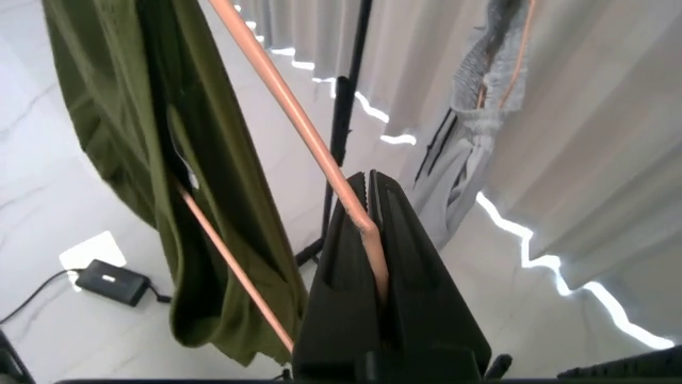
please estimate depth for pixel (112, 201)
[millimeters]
about 1316 mm
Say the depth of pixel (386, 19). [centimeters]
about 142.9 cm
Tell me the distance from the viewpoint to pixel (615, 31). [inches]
about 33.0 in
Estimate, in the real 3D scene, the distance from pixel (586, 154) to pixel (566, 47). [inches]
about 13.1 in
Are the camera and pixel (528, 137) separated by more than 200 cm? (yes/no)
no
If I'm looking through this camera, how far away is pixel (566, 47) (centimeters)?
about 94.4 cm
